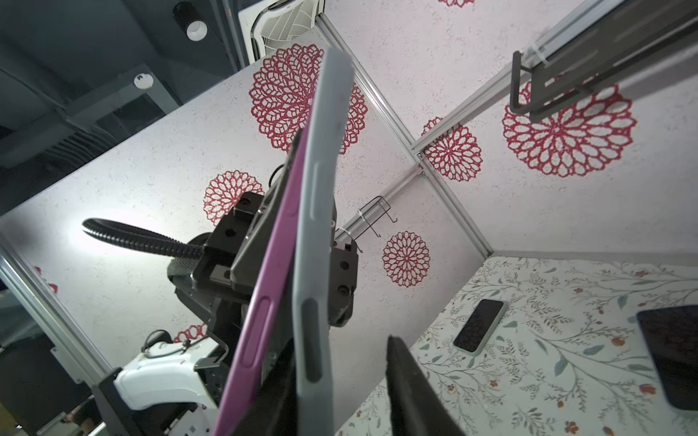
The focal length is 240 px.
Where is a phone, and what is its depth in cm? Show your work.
Position in the image: (481, 324)
Edge pixels: (464, 350), (495, 300)
Size in pixels = sqrt((495 - 464)**2 + (350 - 300)**2) = 59 px
Real size ~ 14.4 cm
Distance from the camera = focal length * real size / size in pixels = 240 * 14.4 / 59 = 58.6 cm
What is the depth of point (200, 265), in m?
0.153
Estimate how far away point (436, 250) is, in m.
0.839
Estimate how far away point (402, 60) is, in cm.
67.5
